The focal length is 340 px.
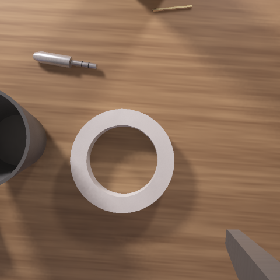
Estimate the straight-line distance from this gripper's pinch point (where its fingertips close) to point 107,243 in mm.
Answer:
234

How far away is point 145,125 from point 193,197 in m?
0.10

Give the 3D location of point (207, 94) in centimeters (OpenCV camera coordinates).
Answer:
(7.6, -5.2, 38.0)

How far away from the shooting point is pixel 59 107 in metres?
0.38

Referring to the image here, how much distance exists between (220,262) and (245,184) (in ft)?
0.30

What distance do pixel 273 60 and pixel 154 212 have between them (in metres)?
0.22

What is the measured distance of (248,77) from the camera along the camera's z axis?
0.38 metres

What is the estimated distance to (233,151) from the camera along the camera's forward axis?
0.38 metres

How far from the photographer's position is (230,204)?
14.83 inches

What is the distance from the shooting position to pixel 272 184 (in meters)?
0.38

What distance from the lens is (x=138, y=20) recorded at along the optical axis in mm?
383

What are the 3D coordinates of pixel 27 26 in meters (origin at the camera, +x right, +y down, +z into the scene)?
(-0.128, -0.130, 0.385)

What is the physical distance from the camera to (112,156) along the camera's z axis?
14.96 inches

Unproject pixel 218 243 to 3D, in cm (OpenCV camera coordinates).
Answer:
(8.8, 11.6, 37.6)

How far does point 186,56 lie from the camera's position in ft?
1.25

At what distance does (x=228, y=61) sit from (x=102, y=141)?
0.555 feet

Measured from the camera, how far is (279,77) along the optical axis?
0.38m

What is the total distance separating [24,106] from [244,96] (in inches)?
9.85

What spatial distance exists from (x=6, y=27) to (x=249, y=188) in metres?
0.33
